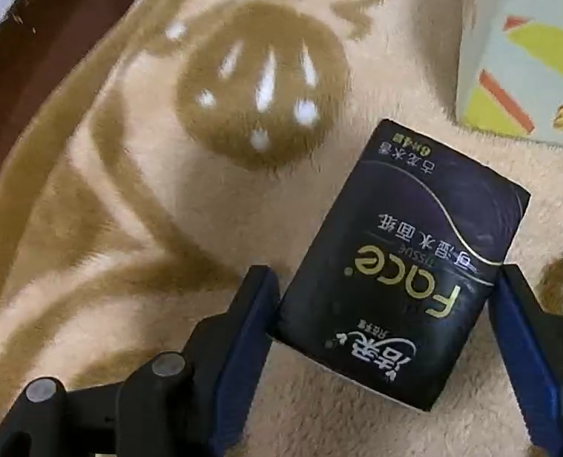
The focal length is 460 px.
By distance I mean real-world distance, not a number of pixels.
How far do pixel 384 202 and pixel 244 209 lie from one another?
97mm

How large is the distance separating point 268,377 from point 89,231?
0.347 ft

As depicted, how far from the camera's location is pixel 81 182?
0.211m

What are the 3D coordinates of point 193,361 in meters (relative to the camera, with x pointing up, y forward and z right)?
(-0.027, 0.089, -0.018)

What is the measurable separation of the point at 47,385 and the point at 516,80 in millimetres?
155

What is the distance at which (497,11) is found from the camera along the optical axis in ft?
0.352

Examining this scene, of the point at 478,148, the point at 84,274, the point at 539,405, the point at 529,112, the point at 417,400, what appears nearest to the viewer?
the point at 539,405

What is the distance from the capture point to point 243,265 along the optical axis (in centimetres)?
19.0

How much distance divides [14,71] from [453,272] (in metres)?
1.021

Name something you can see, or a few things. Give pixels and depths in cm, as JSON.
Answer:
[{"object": "glossy black tissue pack", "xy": [403, 260], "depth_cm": 10.6}, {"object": "fleecy tan-and-brown blanket", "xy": [243, 149], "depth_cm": 20.4}]

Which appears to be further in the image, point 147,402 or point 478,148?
point 478,148

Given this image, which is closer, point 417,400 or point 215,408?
point 215,408

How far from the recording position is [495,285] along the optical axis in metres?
0.106

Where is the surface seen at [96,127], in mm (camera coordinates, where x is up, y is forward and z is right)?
(47, 217, -96)

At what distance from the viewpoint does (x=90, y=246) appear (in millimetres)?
203

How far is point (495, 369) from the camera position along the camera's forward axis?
152mm

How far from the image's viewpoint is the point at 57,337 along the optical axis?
0.194 metres

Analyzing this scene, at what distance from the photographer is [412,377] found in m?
0.102
